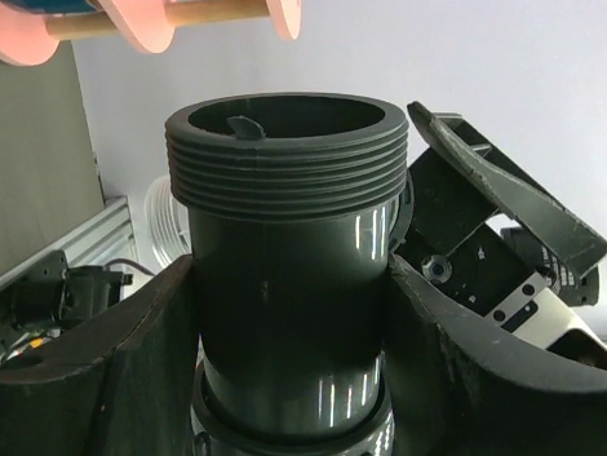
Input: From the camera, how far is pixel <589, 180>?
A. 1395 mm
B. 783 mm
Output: B
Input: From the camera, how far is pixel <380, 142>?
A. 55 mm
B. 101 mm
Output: B
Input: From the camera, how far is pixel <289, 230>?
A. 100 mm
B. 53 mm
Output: A
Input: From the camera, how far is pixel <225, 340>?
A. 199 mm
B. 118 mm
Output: B
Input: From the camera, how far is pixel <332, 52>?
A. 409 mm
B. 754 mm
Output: B
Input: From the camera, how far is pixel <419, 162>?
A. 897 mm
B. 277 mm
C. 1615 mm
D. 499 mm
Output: B
